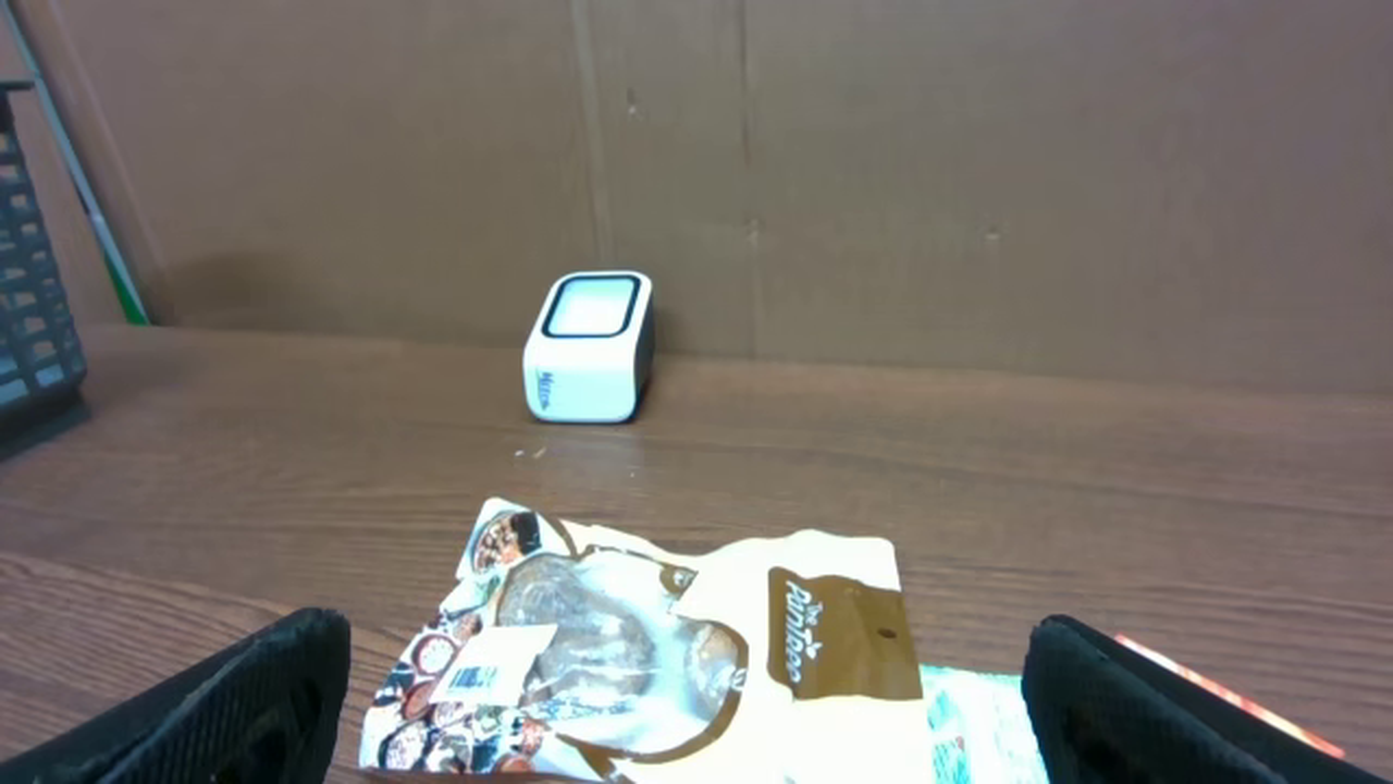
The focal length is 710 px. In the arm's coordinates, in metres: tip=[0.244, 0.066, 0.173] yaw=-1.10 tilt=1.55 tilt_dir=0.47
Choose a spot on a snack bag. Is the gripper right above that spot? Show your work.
Snack bag: at (617, 660)
Where the gripper would land: below the picture
Gap right in the picture ~ -0.044 m
Gap up in the picture ~ 0.154 m
Picture right, in the arm's axes = (cos(yaw), sin(yaw)) = (cos(-1.10), sin(-1.10)) = (0.454, -0.891)
Picture up, in the arm's axes = (-sin(yaw), cos(yaw)) = (0.891, 0.454)
Move = gap right * picture right + gap up * picture up = -0.044 * (0.454, -0.891) + 0.154 * (0.891, 0.454) = (0.117, 0.109) m
Goal = tip + move = (0.244, 0.066) + (0.117, 0.109) = (0.361, 0.175) m
Distance to move = sqrt(0.117**2 + 0.109**2) = 0.160 m
Lined up (within 0.02 m)? 0.160 >= 0.02, so no
